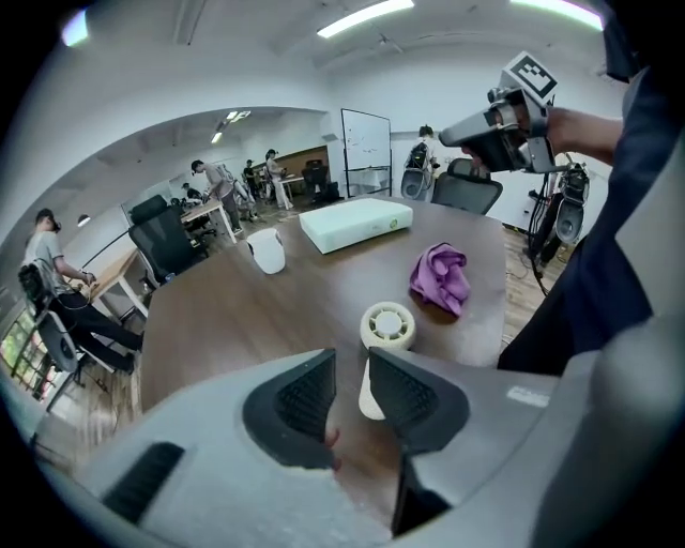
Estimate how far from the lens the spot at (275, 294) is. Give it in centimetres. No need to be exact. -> 32
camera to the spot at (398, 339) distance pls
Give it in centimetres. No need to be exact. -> 18
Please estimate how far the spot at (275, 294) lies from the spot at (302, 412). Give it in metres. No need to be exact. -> 0.28
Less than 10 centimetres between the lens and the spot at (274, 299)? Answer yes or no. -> no
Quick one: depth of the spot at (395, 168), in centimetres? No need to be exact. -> 284
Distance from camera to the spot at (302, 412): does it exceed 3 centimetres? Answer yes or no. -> yes
